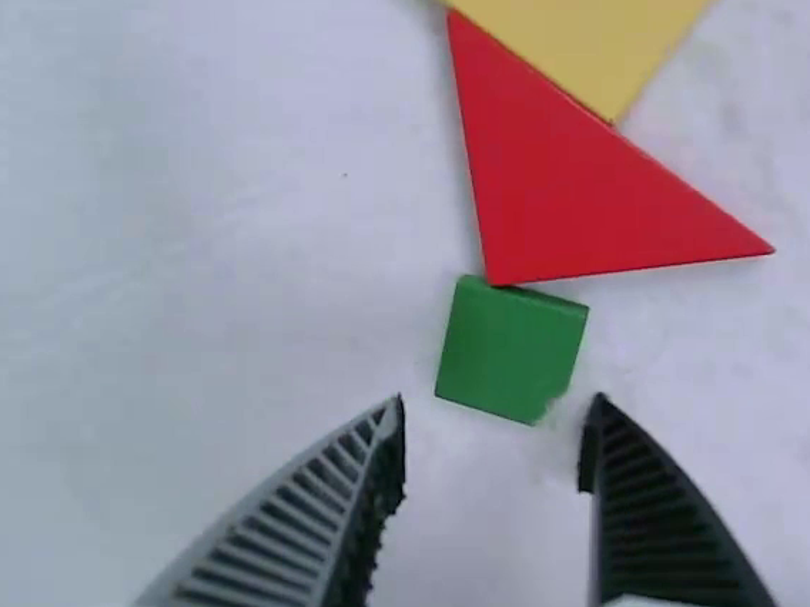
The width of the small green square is 33 millimetres.
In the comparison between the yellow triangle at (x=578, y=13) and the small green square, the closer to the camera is the yellow triangle.
